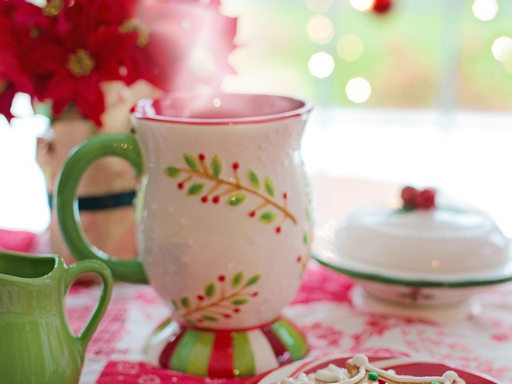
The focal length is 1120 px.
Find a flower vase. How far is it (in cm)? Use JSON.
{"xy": [93, 192], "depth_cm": 75.7}
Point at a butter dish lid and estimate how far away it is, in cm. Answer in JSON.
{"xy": [422, 237], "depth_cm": 72.0}
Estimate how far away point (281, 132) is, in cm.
61.8
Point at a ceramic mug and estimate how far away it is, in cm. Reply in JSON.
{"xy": [211, 225], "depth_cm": 61.6}
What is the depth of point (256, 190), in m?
0.620
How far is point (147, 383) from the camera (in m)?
0.626
